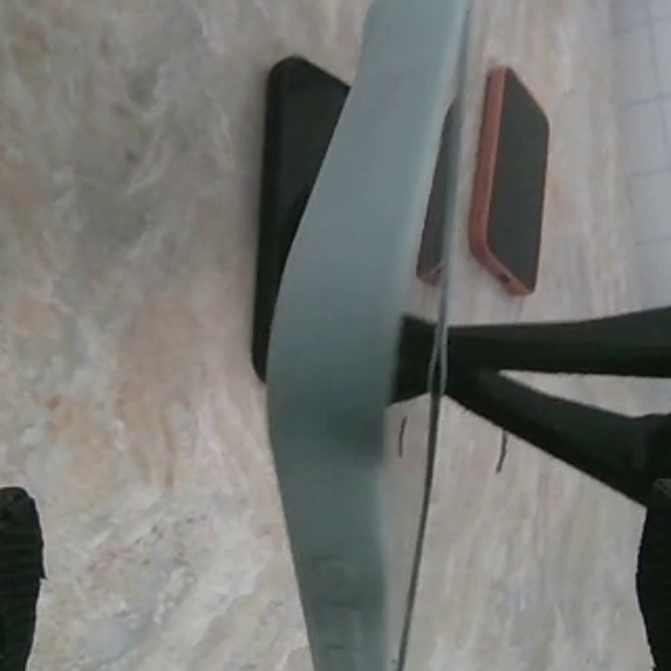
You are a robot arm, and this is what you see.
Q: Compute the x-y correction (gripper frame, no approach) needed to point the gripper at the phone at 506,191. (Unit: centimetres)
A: right 11.0 cm; down 13.6 cm
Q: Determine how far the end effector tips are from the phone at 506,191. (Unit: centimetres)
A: 44.9 cm
